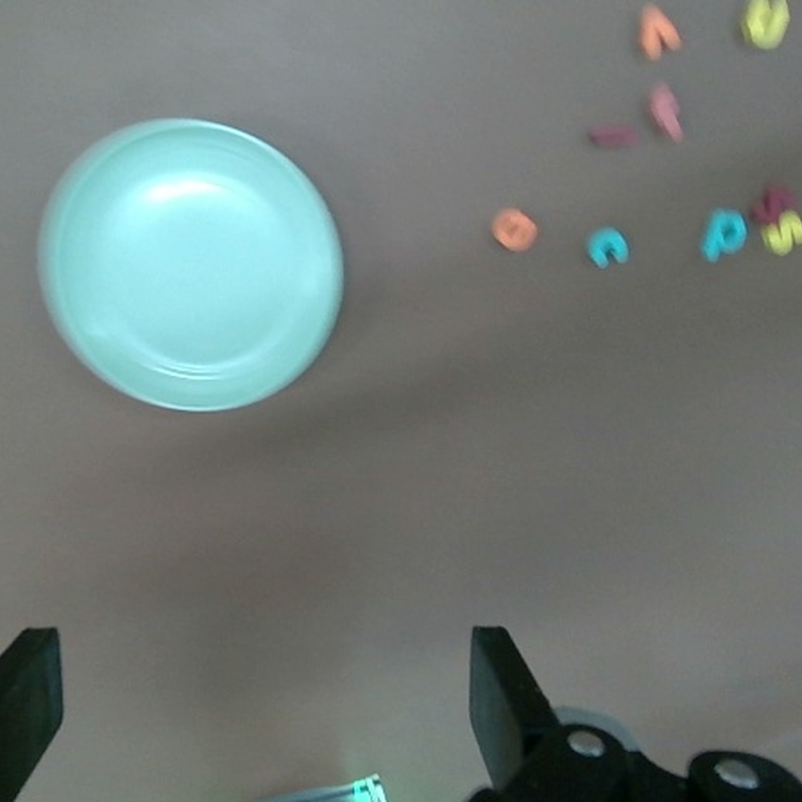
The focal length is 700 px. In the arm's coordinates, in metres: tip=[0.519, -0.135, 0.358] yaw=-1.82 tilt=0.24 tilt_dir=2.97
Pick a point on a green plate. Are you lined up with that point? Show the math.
Green plate: at (190, 265)
Where the gripper would land: (286, 310)
Error right in the image: about -0.067 m
Error up in the image: about 0.033 m
Image right, in the arm's axes = (cos(yaw), sin(yaw)) = (cos(-1.82), sin(-1.82)) = (-0.247, -0.969)
Image up, in the arm's axes = (-sin(yaw), cos(yaw)) = (0.969, -0.247)
Move = error right * image right + error up * image up = -0.067 * (-0.247, -0.969) + 0.033 * (0.969, -0.247) = (0.049, 0.057) m
New position = tip + move = (0.519, -0.135) + (0.049, 0.057) = (0.568, -0.078) m
Distance to move = sqrt(0.049^2 + 0.057^2) = 0.075 m
Lined up (within 0.02 m)? 0.075 >= 0.02, so no
